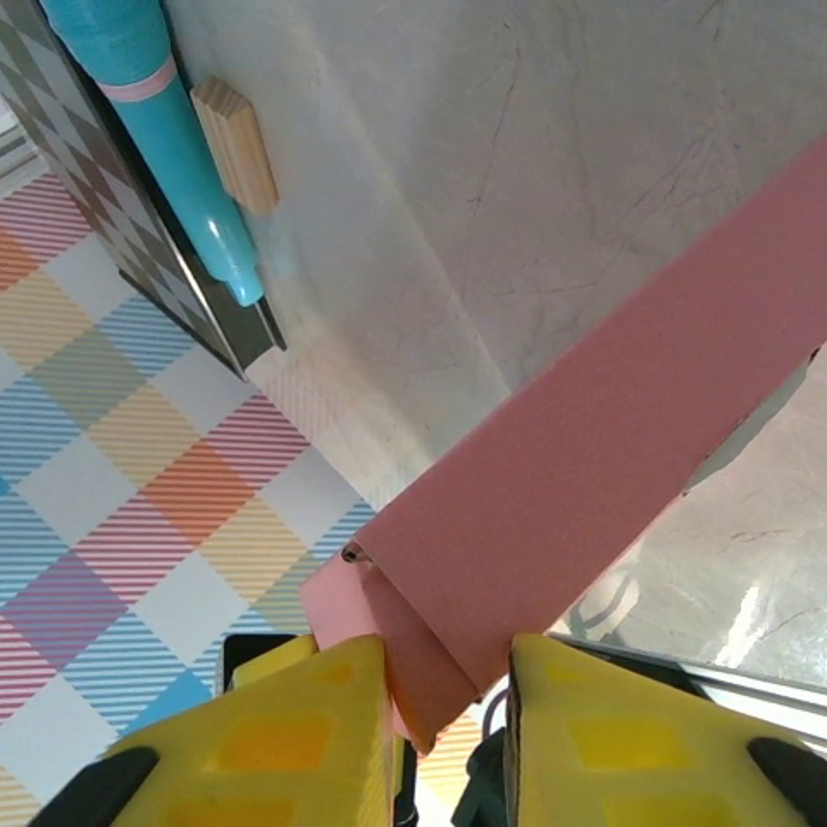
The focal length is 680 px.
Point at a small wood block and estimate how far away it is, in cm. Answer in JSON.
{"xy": [235, 147], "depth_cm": 31.2}
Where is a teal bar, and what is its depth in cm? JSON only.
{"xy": [154, 121], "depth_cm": 31.9}
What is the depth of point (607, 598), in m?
0.415
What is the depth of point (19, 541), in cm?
69.2
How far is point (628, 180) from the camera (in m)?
0.183
